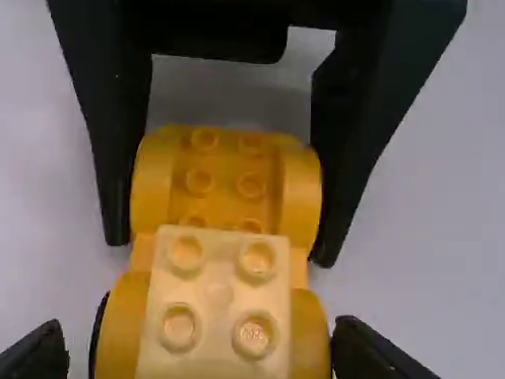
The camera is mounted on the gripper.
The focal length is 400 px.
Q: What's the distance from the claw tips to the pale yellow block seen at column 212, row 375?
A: About 1.3 cm
